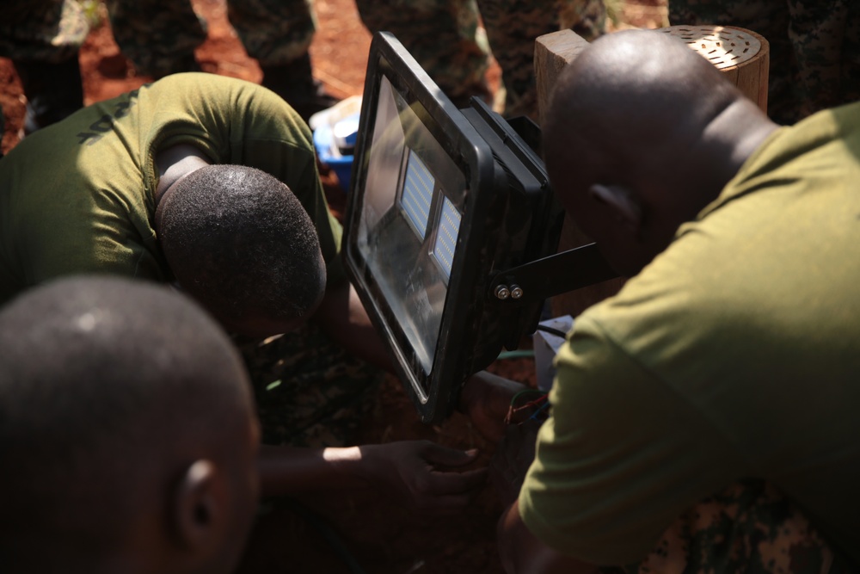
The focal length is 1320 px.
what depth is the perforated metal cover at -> 6.0 feet
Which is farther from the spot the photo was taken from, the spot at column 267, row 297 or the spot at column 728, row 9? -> the spot at column 728, row 9
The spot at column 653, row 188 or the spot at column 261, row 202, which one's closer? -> the spot at column 653, row 188
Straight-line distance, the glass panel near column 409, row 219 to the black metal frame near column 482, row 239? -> 0.8 feet
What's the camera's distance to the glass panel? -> 5.8 feet
